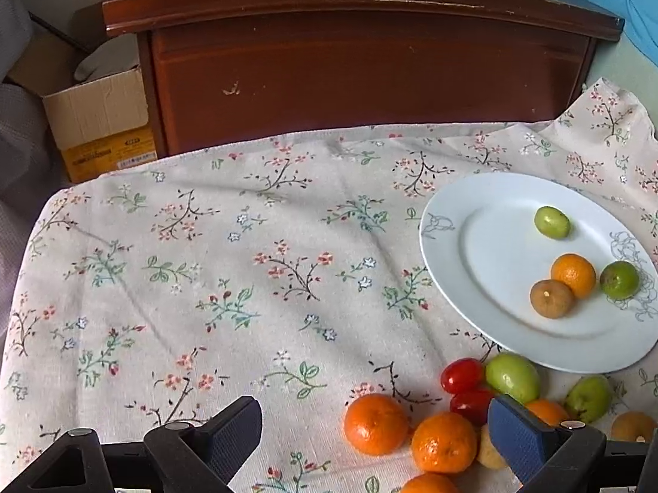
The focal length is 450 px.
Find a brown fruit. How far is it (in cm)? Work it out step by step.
Position in the image: (553, 299)
Opposite edges: (552, 279), (552, 318)
Size in the image = 318 - 279 = 39 px
Real size ≈ 2.5 cm
Distance from the camera = focal length × real size / size in the image = 450 × 2.5 / 39 = 28.8 cm
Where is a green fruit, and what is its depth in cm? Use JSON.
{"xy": [510, 374], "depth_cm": 23.8}
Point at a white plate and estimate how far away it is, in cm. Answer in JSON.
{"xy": [487, 253], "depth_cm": 32.4}
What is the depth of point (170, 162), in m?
0.351
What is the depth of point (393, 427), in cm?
21.0
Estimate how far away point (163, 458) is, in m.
0.081
